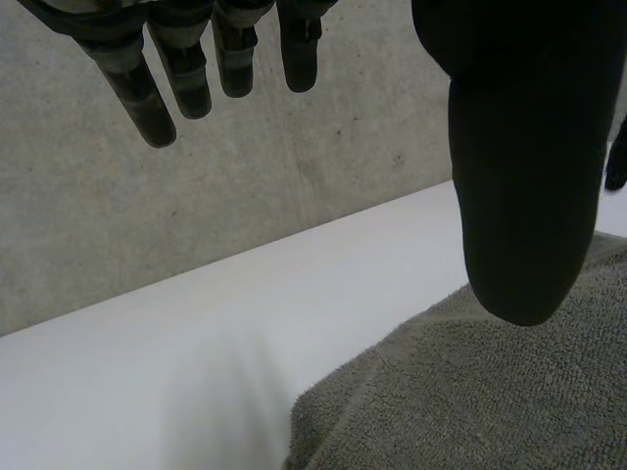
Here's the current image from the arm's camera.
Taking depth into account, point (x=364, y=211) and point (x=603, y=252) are 42.0 cm apart.
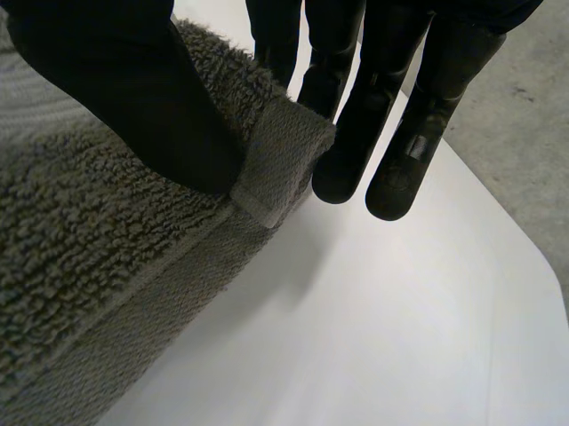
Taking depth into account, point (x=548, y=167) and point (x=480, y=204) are 12.0 cm apart.
